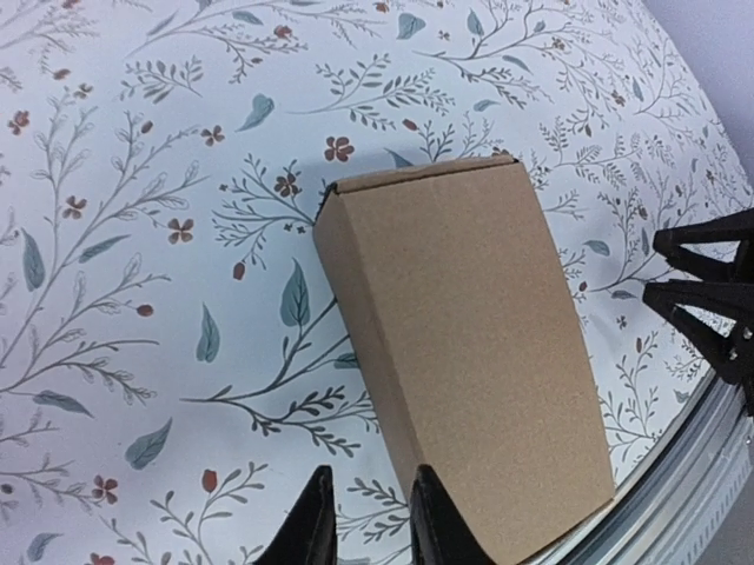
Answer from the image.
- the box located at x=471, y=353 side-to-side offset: Right: 37 mm.
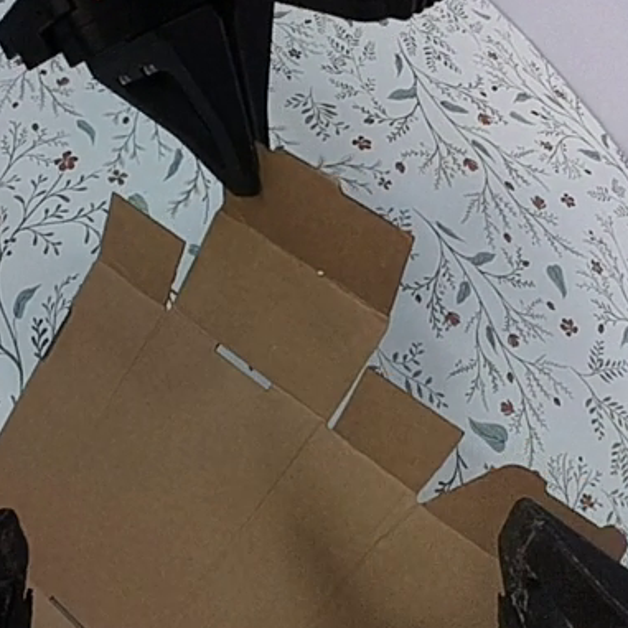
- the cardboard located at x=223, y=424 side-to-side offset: Left: 15 mm.
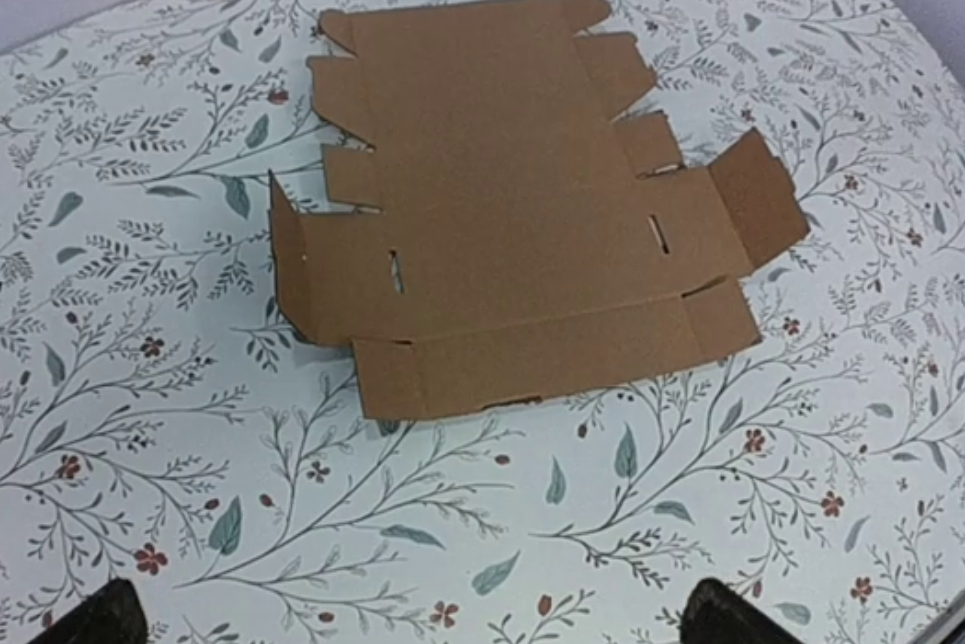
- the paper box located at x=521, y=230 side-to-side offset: Right: 68 mm.
